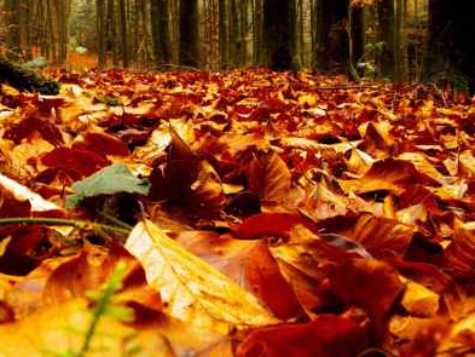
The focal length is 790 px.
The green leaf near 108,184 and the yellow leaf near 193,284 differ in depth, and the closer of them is the yellow leaf.
